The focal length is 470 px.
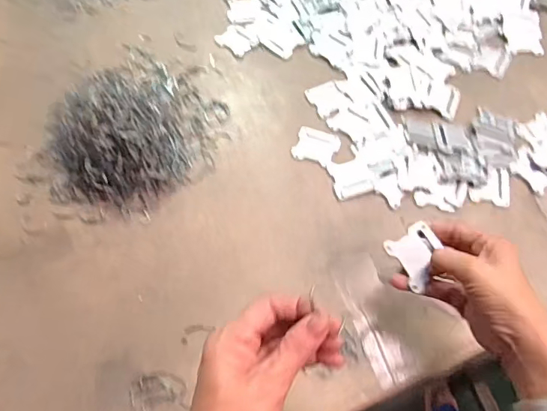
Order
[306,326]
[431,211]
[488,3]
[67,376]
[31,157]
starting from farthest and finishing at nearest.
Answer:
[488,3], [31,157], [431,211], [67,376], [306,326]

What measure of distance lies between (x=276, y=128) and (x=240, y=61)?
0.432 feet

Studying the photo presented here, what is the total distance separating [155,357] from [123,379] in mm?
34

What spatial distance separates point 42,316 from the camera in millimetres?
499

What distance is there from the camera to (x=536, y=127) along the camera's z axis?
557mm

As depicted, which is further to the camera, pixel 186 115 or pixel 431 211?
pixel 186 115

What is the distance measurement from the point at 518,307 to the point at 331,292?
19.4 cm

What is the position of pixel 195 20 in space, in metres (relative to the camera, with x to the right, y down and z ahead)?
(-0.116, -0.276, 0.691)

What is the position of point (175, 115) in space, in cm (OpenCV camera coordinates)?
(-12.4, -11.6, 60.0)

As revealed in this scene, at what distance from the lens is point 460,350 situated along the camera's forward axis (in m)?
0.451

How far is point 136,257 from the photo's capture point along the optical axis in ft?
1.710

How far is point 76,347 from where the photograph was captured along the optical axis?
18.94 inches

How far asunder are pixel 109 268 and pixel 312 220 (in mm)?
225

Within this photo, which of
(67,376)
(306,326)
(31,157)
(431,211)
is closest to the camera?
(306,326)

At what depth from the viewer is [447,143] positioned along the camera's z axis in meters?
0.547

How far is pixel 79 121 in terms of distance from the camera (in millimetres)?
526

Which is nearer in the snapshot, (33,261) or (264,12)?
(33,261)

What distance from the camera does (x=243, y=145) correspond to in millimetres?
578

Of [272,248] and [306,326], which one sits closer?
[306,326]

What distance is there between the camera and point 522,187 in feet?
1.724

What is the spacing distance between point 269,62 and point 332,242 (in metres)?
0.279

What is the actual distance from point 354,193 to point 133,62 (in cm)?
36.0

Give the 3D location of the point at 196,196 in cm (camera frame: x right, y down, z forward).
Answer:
(-8.8, -1.2, 55.0)
